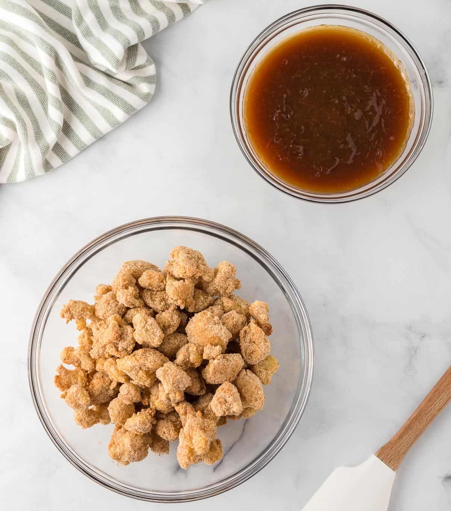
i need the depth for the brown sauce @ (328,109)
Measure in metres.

0.575 metres

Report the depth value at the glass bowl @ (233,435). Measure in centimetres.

60.0 centimetres

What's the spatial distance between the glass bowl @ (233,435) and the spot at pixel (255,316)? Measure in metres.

0.117 metres

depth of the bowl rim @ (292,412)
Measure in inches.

23.5 inches

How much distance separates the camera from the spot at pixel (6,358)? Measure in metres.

0.620 metres

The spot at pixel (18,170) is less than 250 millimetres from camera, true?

no

